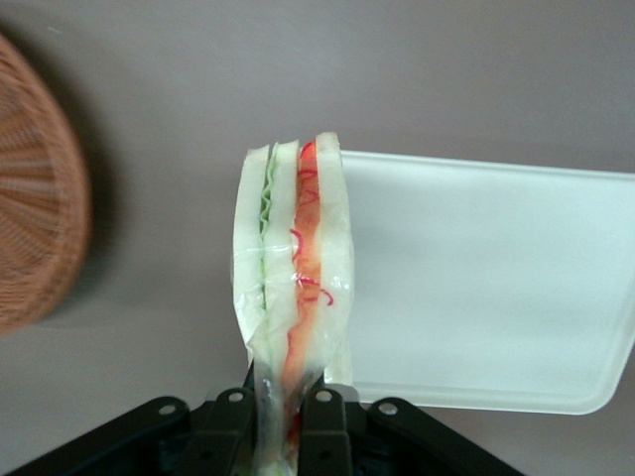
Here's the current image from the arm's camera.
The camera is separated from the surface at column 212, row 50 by 0.317 metres.
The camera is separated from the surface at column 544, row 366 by 0.414 metres.
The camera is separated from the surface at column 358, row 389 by 0.423 metres.
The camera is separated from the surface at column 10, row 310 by 0.344 metres.
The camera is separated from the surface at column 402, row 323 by 0.397 metres.
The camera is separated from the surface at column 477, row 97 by 0.328 metres.
